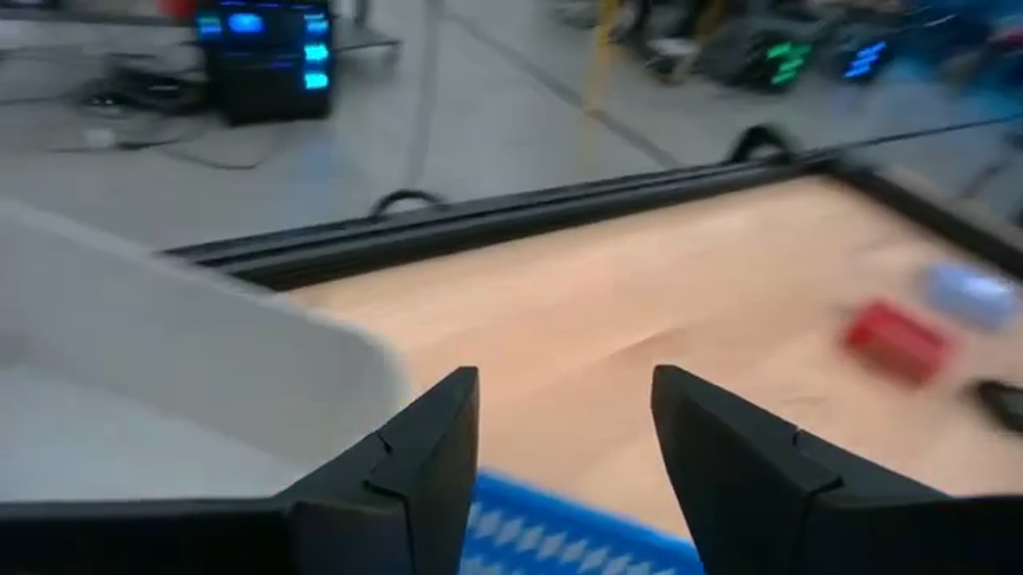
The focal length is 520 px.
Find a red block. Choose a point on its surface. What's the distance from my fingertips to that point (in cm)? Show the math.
Where the fingertips would meet: at (563, 383), depth ≈ 11.0 cm
Red block: at (889, 337), depth ≈ 34.2 cm
Forward = object depth - fingertip depth = 34.2 - 11.0 = 23.2 cm
Right of the fingertips ≈ 23.9 cm
Down from the fingertips ≈ 1.1 cm
Total distance = √(forward² + right² + down²) = √(23.2² + 23.9² + 1.1²) = 33.3 cm
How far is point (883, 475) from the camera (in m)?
0.06
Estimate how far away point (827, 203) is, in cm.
56.3
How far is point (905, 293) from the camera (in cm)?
44.3
